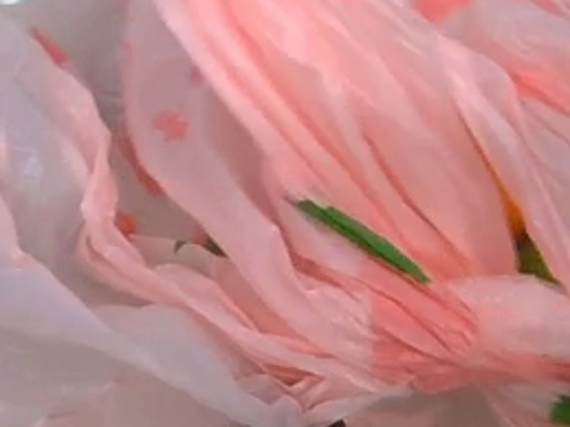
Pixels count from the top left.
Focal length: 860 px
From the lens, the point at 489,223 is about 13.7 cm away.
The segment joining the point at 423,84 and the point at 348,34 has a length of 1.4 cm.
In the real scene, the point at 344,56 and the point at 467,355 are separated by 5.0 cm, point to point.
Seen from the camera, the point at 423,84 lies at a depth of 13.4 cm.
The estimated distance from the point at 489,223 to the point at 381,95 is 2.7 cm.
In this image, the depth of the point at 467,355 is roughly 13.5 cm.
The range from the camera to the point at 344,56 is 13.1 cm.
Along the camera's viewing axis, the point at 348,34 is 13.1 cm out.
